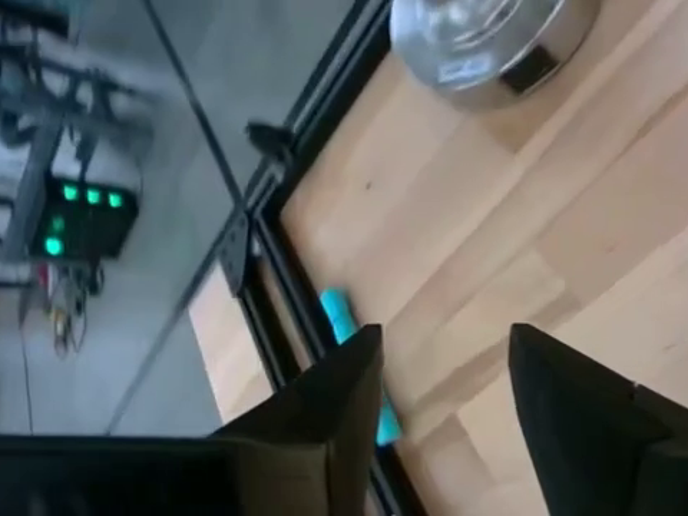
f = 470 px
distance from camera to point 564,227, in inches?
10.6 in from the camera.
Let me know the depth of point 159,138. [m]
Maybe 2.744 m.
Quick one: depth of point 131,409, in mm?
Somewhere near 2836 mm.
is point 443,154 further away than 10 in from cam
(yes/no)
Yes
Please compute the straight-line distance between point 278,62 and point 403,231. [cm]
Straight line: 178.3 cm.
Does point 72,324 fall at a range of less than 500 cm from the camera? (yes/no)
Yes
